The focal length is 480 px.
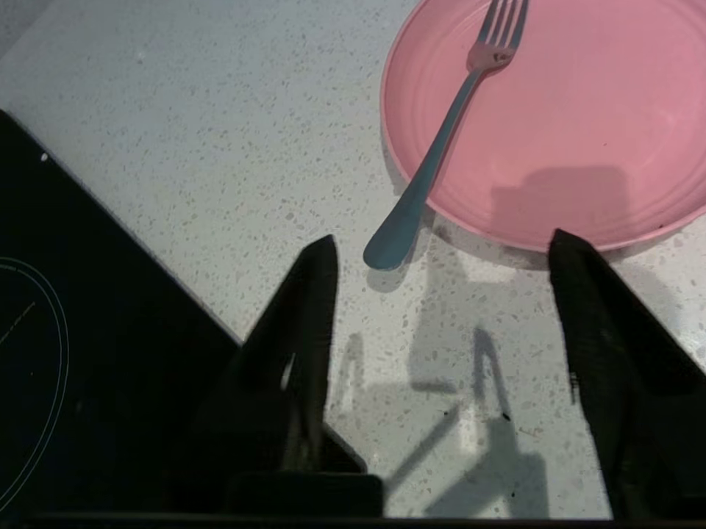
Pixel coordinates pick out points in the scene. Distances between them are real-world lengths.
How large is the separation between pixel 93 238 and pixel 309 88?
17.7 cm

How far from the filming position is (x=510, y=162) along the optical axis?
25.3 centimetres

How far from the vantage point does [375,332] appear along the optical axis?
257mm

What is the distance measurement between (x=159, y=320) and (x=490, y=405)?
0.198 m

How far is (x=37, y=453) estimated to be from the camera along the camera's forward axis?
0.974 ft

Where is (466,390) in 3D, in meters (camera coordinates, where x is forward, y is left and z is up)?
(0.231, -0.056, -0.062)

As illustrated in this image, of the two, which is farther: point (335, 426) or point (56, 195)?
point (56, 195)

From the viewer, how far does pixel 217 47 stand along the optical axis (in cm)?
37.3

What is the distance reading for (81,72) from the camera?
42.0 cm

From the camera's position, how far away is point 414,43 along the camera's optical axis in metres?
0.283

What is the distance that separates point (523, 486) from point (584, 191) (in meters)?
0.146

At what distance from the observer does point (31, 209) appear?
0.371 m

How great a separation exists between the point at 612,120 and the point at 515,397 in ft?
0.497

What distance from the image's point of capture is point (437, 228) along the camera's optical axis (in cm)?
26.2

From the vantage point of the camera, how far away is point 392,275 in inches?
10.38

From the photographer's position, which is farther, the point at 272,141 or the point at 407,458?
the point at 272,141

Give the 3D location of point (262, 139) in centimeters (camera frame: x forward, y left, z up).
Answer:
(32.8, 6.0, 8.4)

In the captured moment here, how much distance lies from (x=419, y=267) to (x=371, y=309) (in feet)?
0.115

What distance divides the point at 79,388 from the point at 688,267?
1.119 ft

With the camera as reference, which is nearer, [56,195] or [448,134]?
[448,134]

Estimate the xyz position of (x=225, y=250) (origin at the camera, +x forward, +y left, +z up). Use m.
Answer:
(0.309, 0.079, 0.009)
